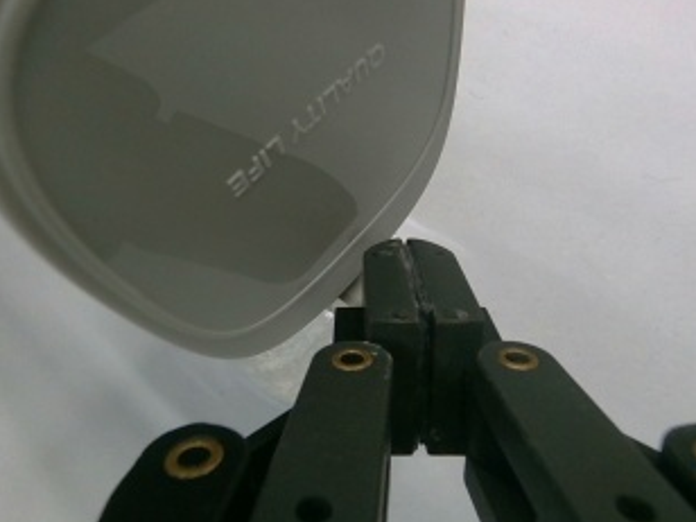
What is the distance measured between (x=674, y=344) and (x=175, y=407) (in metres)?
0.195

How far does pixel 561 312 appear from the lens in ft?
0.621

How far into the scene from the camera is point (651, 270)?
190 millimetres

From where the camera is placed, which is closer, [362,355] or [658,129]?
[362,355]

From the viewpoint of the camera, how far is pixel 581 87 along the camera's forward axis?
0.248 m

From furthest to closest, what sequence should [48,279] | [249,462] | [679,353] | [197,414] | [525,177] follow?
1. [48,279]
2. [525,177]
3. [197,414]
4. [679,353]
5. [249,462]

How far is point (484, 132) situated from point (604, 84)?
67 mm

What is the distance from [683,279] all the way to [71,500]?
254 mm

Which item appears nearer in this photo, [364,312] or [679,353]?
[364,312]

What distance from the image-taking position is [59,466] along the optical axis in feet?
0.668

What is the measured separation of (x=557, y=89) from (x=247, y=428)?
0.727 ft

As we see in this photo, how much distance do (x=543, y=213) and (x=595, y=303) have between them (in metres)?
0.047

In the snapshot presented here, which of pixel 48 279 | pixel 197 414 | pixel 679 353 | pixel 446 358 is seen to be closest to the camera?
pixel 446 358

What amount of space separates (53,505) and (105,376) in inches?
2.04

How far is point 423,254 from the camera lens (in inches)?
4.58

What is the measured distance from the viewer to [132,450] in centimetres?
20.0

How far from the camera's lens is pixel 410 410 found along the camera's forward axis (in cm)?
8.1

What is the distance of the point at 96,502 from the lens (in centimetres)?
19.2

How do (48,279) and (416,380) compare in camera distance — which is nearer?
(416,380)

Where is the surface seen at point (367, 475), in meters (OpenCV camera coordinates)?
(0.002, 0.023, 0.052)

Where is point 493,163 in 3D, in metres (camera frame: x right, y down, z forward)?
(0.071, -0.047, 0.234)

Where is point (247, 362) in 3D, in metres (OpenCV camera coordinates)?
(-0.042, 0.043, 0.208)

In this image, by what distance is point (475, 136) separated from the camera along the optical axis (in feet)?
0.807
